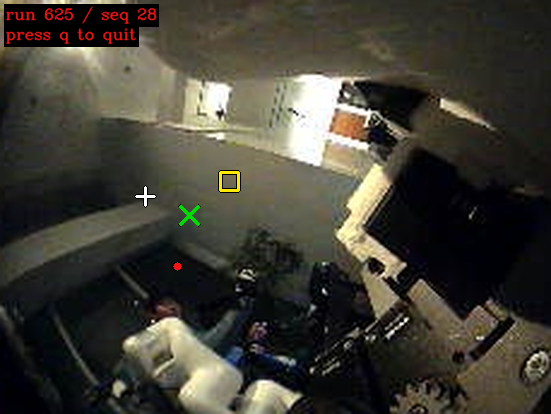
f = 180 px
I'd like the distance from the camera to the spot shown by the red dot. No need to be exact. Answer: 9 ft, roughly.
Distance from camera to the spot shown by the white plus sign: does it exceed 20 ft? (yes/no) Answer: no
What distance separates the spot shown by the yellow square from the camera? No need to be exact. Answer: The spot shown by the yellow square sits about 7 ft away.
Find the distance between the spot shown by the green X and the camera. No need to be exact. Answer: It's roughly 9 ft from the lens.
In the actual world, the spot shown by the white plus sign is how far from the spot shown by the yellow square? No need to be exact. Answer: About 7 ft.
